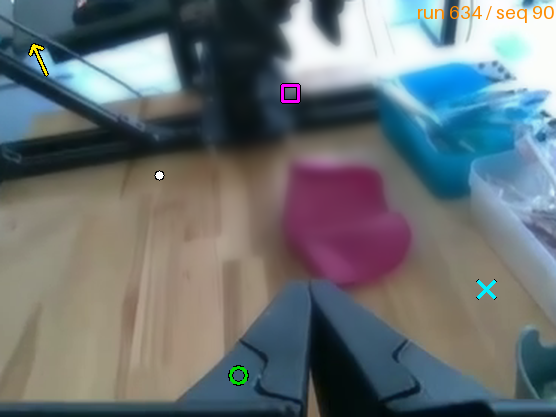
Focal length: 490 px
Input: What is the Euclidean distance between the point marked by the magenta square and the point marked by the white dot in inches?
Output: The distance is about 9.2 in.
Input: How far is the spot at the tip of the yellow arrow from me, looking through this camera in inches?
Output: Roughly 34.6 in from the viewpoint.
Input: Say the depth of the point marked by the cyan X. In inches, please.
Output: Looks like 17.7 in.
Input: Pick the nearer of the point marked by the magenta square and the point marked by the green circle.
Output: The point marked by the green circle is closer to the camera.
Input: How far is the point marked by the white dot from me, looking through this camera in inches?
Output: Depth: 25.3 in.
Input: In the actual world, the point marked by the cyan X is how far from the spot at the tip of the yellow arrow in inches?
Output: Best guess: 33.7 in.
